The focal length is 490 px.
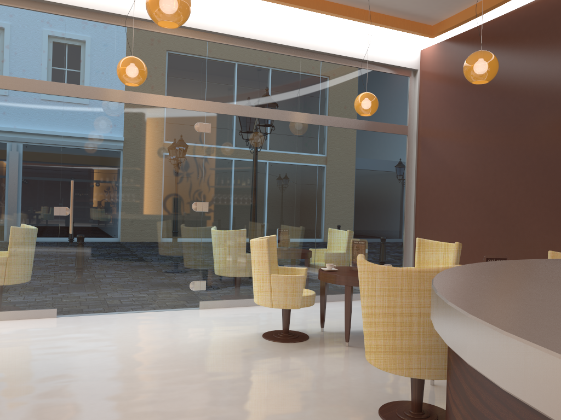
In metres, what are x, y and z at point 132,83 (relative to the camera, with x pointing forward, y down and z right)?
(4.98, -1.30, -1.52)

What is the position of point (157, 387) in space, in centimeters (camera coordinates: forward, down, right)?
(346, 127, -88)

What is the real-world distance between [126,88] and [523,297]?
542 centimetres

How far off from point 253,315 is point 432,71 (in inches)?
173

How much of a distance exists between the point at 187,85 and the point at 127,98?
2.46 feet

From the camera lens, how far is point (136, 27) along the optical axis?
227 inches

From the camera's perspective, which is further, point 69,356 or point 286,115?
point 286,115

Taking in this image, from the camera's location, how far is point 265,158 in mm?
6492

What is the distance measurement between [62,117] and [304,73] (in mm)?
3172

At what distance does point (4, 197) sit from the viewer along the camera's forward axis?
17.2 feet

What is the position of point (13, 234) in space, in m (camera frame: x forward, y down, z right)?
(5.28, 0.27, -2.90)

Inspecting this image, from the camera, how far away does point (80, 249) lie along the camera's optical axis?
5559mm

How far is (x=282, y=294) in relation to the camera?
461 centimetres

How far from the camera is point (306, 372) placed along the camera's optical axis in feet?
12.7

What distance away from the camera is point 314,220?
6.81 metres

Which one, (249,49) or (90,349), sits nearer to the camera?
(90,349)

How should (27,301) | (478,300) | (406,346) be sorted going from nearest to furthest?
(478,300) → (406,346) → (27,301)

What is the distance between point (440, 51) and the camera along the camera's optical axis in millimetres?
7026

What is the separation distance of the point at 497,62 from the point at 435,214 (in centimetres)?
309

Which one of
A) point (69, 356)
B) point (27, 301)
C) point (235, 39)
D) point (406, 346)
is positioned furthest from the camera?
point (235, 39)

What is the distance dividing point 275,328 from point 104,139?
115 inches

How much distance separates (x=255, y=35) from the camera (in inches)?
248

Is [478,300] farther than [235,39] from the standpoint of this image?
No
